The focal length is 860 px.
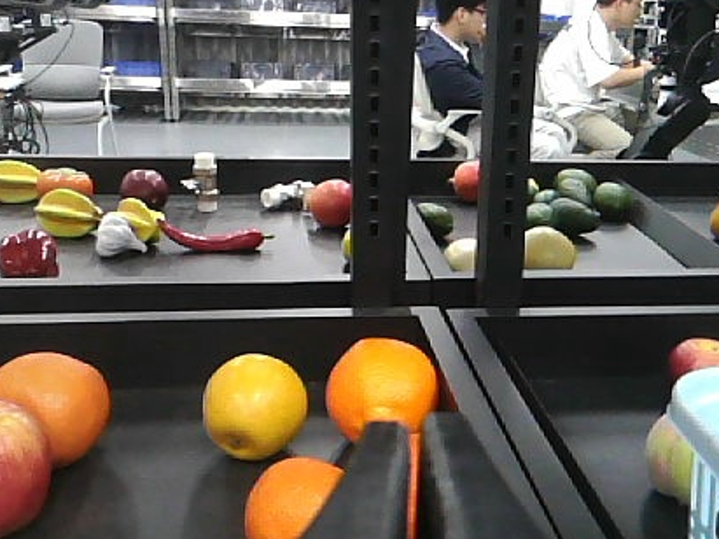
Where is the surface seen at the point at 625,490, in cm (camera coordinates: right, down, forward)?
(20.9, 17.4, 67.4)

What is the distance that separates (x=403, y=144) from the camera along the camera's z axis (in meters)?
0.840

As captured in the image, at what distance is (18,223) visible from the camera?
1399mm

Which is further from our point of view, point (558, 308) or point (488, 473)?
point (558, 308)

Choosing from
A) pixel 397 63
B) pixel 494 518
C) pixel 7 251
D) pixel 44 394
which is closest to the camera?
pixel 494 518

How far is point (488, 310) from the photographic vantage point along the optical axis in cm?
87.0

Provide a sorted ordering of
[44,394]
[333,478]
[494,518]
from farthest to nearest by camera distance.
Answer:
[44,394] → [333,478] → [494,518]

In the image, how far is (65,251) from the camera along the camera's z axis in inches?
49.89

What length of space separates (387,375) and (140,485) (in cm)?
20.5

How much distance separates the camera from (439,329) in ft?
2.674

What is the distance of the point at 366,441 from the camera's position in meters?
0.107

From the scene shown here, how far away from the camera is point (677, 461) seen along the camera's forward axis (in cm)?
63.5

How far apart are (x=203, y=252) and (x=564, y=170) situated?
723 mm

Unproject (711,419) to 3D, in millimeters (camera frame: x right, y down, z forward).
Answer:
(209, 89, 505)

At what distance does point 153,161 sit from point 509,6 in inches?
36.23

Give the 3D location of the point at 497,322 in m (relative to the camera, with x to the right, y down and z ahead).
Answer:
(0.137, 0.053, 0.849)

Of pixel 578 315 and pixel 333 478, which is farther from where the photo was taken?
pixel 578 315

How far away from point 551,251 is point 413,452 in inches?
40.29

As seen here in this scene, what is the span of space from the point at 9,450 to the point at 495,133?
49.7 cm

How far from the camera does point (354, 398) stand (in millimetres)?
696

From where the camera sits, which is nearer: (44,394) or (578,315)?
(44,394)

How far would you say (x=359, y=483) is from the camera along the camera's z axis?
0.098 m

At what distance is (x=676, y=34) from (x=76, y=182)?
186.7 centimetres
